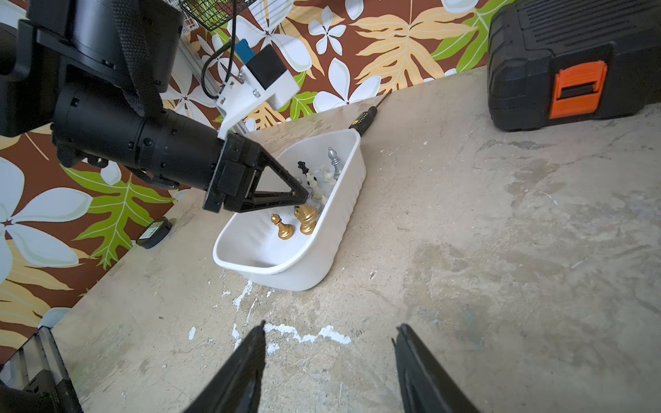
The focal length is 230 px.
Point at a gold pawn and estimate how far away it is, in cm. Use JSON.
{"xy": [285, 228], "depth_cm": 35.0}
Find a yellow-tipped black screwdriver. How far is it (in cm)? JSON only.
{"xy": [363, 121], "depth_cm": 46.7}
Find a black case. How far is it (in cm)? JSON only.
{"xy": [547, 36], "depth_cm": 27.0}
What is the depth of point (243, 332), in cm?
27.7
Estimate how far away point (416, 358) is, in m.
0.075
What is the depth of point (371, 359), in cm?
20.0
